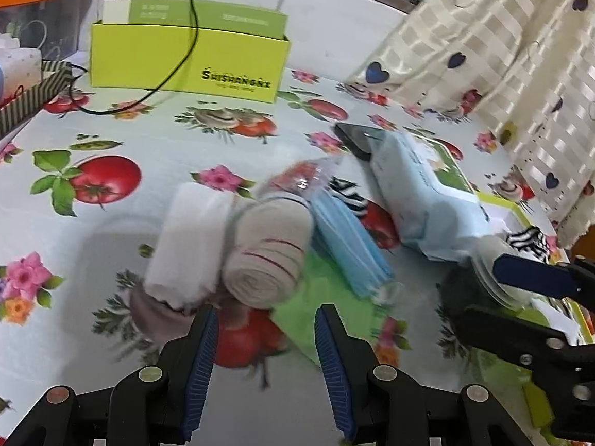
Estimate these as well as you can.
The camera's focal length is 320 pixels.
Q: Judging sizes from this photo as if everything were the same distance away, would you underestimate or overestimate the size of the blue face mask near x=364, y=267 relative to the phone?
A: overestimate
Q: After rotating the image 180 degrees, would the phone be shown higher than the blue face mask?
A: no
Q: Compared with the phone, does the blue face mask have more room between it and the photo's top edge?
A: yes
